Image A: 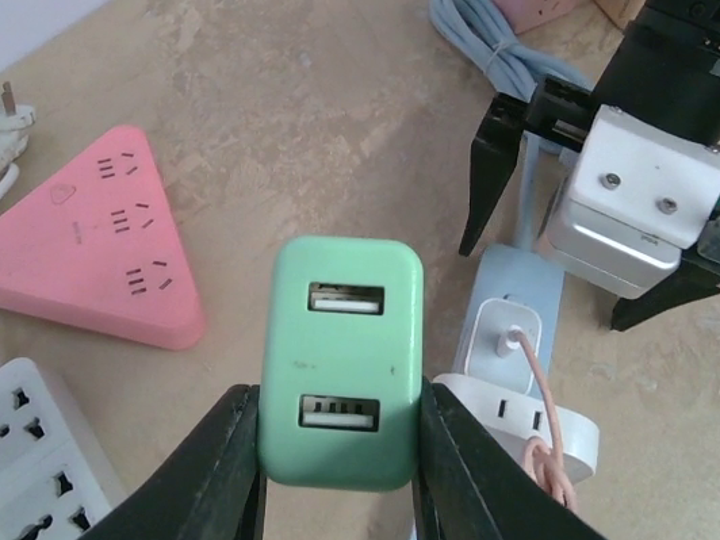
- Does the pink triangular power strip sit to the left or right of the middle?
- Left.
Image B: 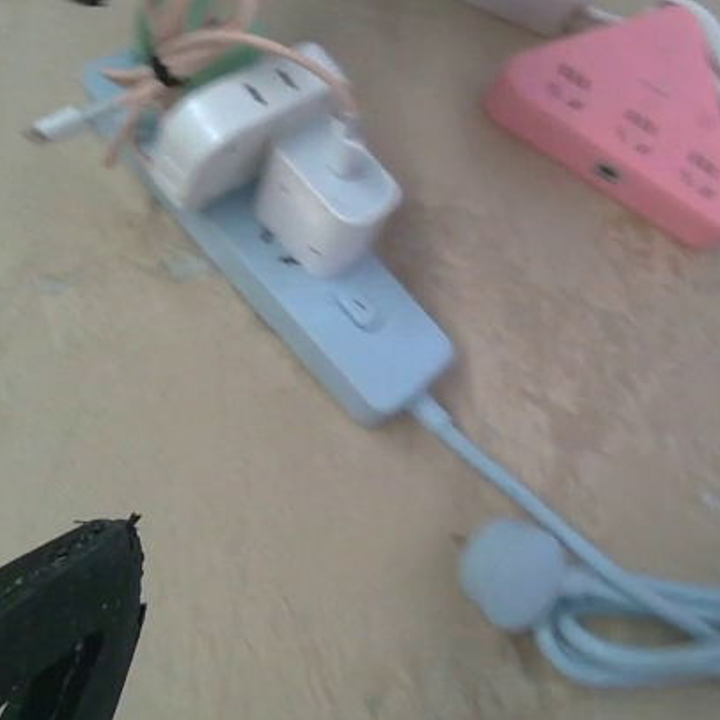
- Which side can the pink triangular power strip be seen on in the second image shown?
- Right.
